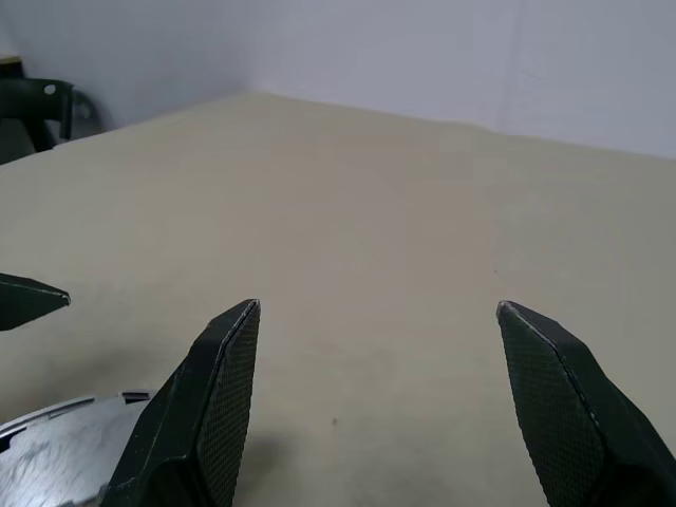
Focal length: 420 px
What is the distance between the camera and the spot at <544, 428> (cm)? Reply in plain English.
Roughly 7.9 cm.
What is the distance between the camera and the spot at <36, 286> (cm)? Reply in plain English.
Roughly 16.5 cm.
What is the distance between the camera and the spot at <555, 444> (cm)? Reply in plain English.
Roughly 7.5 cm.
What is the distance between the camera and the spot at <595, 440> (cm)? Reply in plain English.
Roughly 6.4 cm.
What is the distance between the camera and the spot at <602, 407> (cm)? Reply in plain English.
Roughly 6.7 cm.
